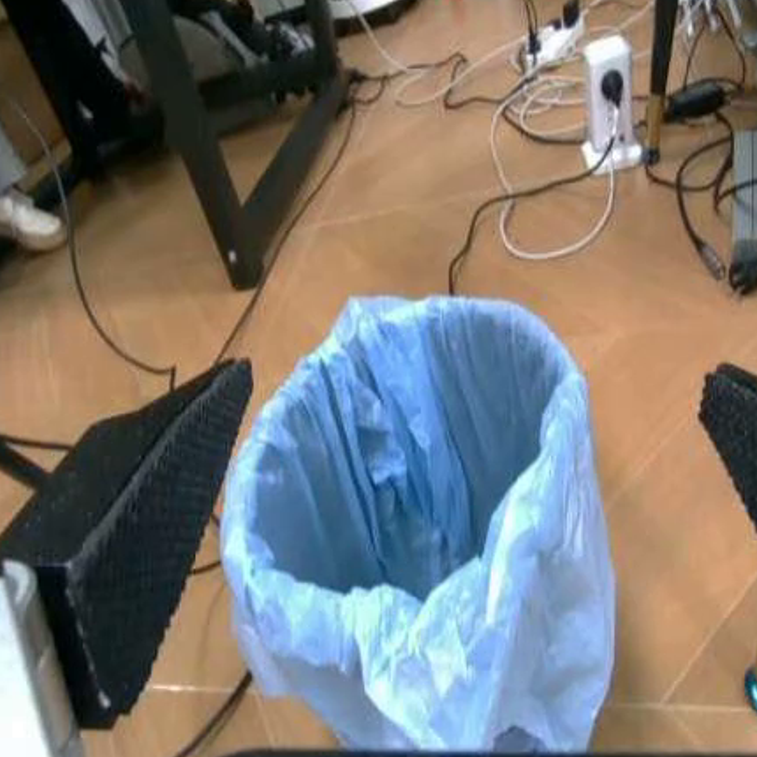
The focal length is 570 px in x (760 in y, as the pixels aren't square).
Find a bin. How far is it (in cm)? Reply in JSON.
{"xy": [425, 529], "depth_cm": 52.3}
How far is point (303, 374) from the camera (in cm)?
43.6
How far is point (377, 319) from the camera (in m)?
0.448
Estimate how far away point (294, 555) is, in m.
0.415
